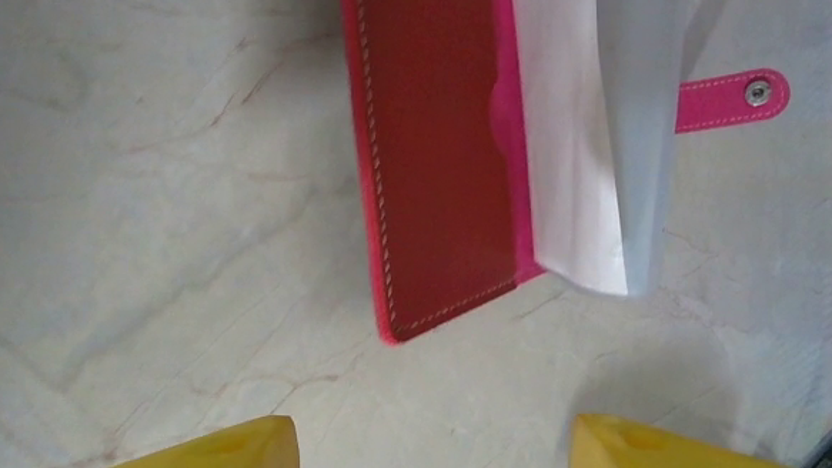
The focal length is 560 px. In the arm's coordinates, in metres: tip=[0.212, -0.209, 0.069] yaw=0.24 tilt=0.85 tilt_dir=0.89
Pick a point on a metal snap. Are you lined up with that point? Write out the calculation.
Metal snap: at (758, 92)
Where the gripper would land if it went straight down: (280, 386)
Error right in the picture: about 0.187 m
Error up in the picture: about 0.094 m
Picture right, in the arm's axes = (cos(yaw), sin(yaw)) = (cos(0.24), sin(0.24)) = (0.971, 0.238)
Picture up, in the arm's axes = (-sin(yaw), cos(yaw)) = (-0.238, 0.971)
Move = error right * picture right + error up * picture up = 0.187 * (0.971, 0.238) + 0.094 * (-0.238, 0.971) = (0.159, 0.136) m
Goal = tip + move = (0.212, -0.209) + (0.159, 0.136) = (0.371, -0.073) m
Distance to move = sqrt(0.159^2 + 0.136^2) = 0.209 m
Lined up (within 0.02 m)? 0.209 >= 0.02, so no
